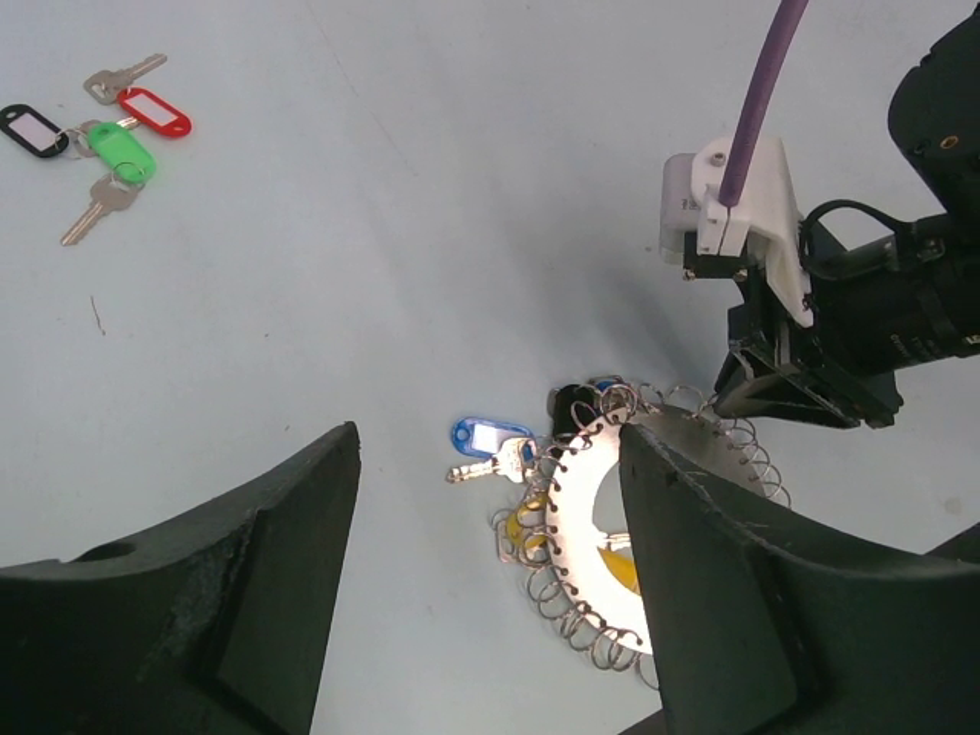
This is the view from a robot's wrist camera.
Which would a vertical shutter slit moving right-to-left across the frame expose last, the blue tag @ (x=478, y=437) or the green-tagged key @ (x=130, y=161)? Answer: the green-tagged key
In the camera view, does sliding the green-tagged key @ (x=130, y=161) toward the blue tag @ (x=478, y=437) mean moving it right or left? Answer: right
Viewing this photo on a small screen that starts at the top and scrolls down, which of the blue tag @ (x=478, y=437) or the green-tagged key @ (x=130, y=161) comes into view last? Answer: the blue tag
